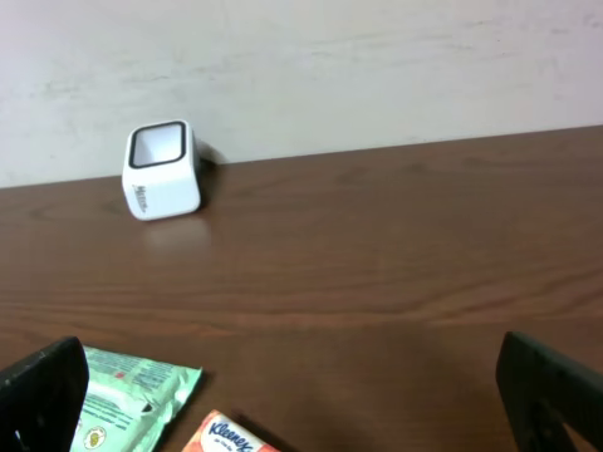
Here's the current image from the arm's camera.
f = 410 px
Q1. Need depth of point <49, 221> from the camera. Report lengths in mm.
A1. 536 millimetres

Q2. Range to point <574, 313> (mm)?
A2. 296 millimetres

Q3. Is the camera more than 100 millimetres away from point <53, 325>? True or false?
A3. true

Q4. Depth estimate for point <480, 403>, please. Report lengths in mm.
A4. 248 millimetres

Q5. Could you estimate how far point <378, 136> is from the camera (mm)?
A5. 581 millimetres

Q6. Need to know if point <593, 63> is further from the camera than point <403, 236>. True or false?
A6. true

